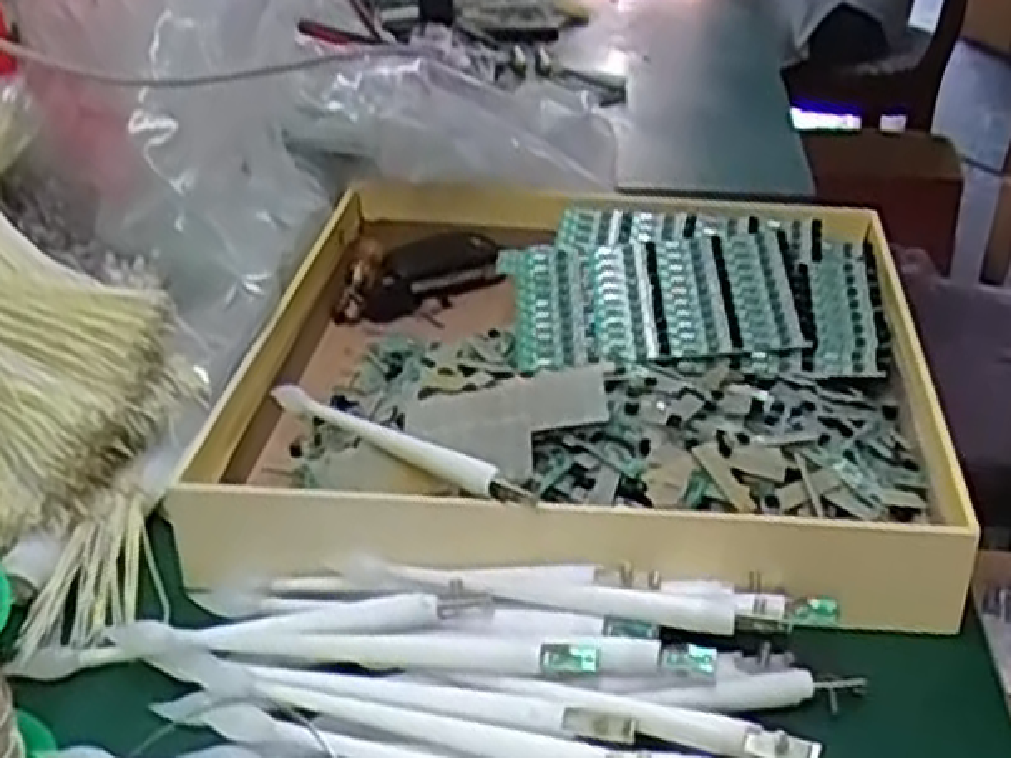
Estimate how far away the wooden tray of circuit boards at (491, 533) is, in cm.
54.2
